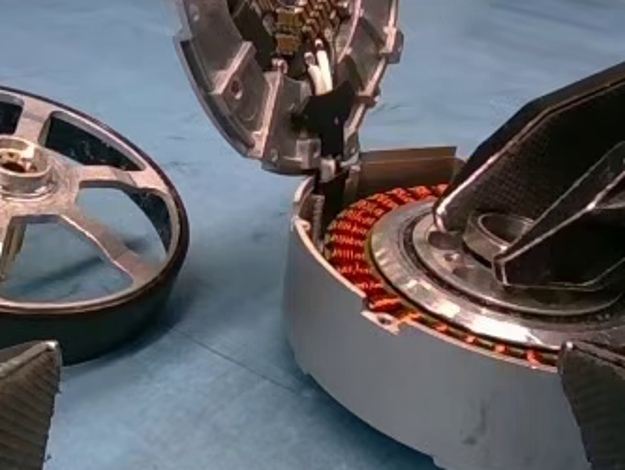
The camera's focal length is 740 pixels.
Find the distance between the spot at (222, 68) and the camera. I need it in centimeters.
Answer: 13.9 centimeters.
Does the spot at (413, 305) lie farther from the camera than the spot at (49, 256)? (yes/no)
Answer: No.
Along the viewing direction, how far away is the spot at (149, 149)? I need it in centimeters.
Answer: 25.6 centimeters.
